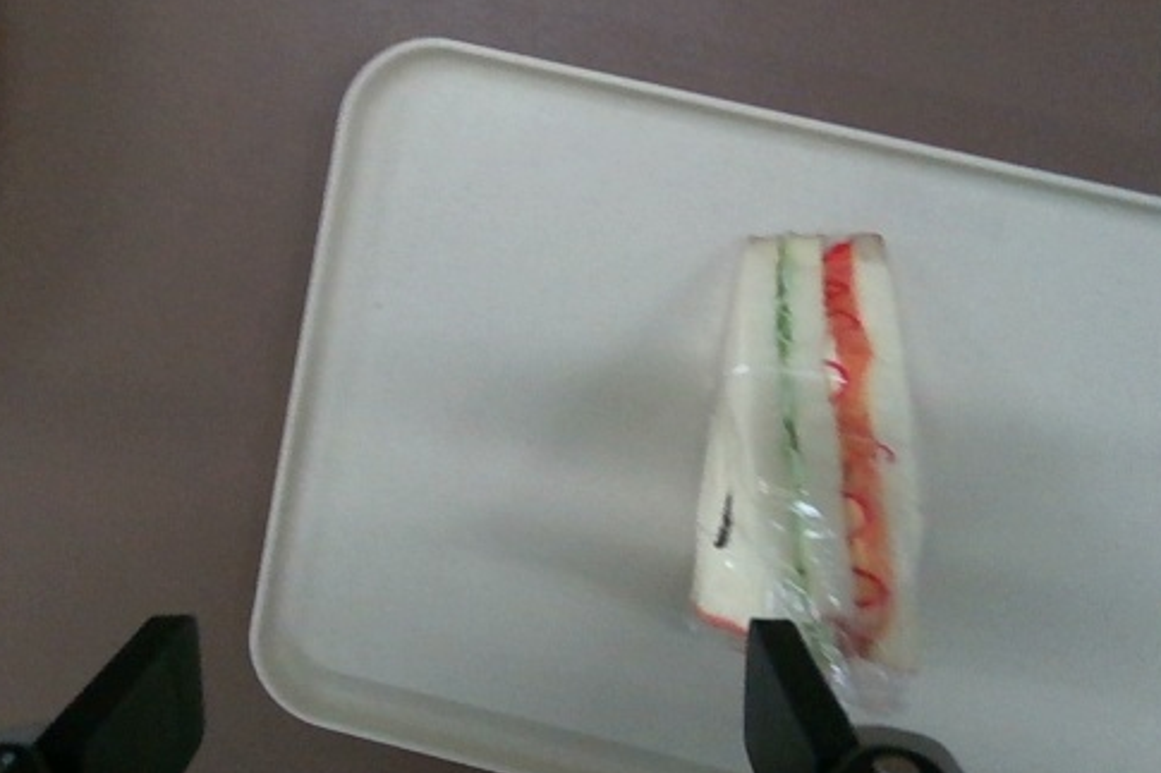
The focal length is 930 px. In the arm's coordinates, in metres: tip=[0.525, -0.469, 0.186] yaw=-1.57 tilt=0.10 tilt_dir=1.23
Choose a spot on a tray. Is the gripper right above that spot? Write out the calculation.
Tray: pixel (496, 441)
Spot straight below the gripper: (561, 410)
Gap right in the image ≈ -0.025 m
Gap up in the image ≈ -0.012 m
Image right, in the arm's axes = (cos(yaw), sin(yaw)) = (cos(-1.57), sin(-1.57)) = (0.001, -1.000)
Image up, in the arm's axes = (-sin(yaw), cos(yaw)) = (1.000, 0.001)
Move = gap right × image right + gap up × image up = -0.025 × (0.001, -1.000) + (-0.012) × (1.000, 0.001) = (-0.012, 0.025) m
New position = tip + move = (0.525, -0.469) + (-0.012, 0.025) = (0.513, -0.444) m
Distance to move = √((-0.012)² + 0.025²) = 0.028 m
Lined up (within 0.02 m)? 0.028 ≥ 0.02, so no
